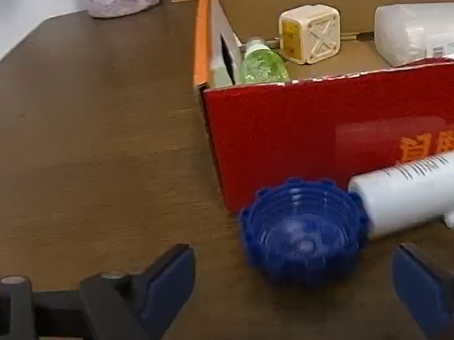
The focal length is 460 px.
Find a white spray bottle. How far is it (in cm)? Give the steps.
Pixel: (427, 187)
Edges: (431, 156), (447, 213)
Apparent size = sqrt((447 - 431)**2 + (213 - 156)**2) = 59 px
Actual size ~ 2.8 cm
Depth = focal length * actual size / apparent size = 460 * 2.8 / 59 = 21.8 cm
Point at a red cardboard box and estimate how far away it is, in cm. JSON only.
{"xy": [421, 122], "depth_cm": 21.3}
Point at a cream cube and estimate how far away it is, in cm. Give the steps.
Pixel: (310, 33)
Edges: (279, 36), (340, 33)
Apparent size = sqrt((340 - 279)**2 + (36 - 33)**2) = 61 px
Actual size ~ 5.2 cm
Depth = focal length * actual size / apparent size = 460 * 5.2 / 61 = 39.2 cm
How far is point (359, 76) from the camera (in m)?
0.195
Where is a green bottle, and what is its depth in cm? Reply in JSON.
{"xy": [262, 62], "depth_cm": 32.3}
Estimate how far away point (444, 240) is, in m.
0.204
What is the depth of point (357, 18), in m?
0.416
